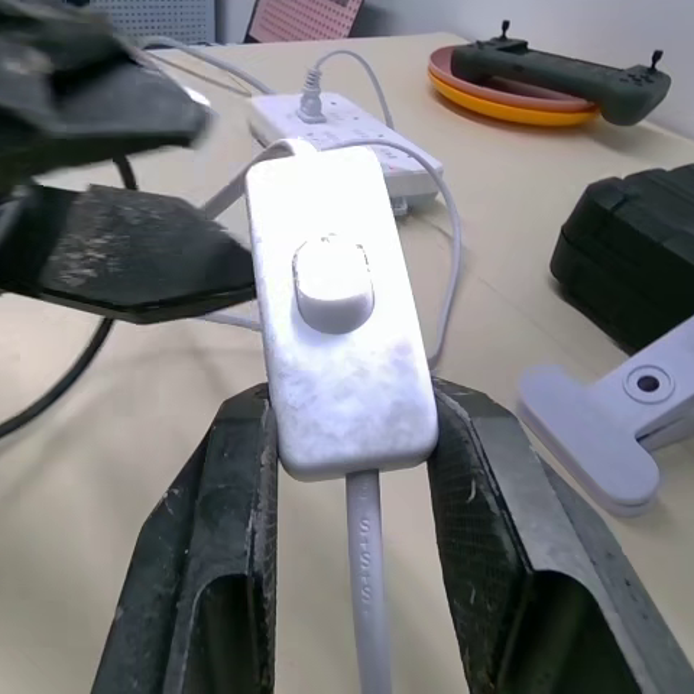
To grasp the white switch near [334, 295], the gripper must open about 1 centimetre.
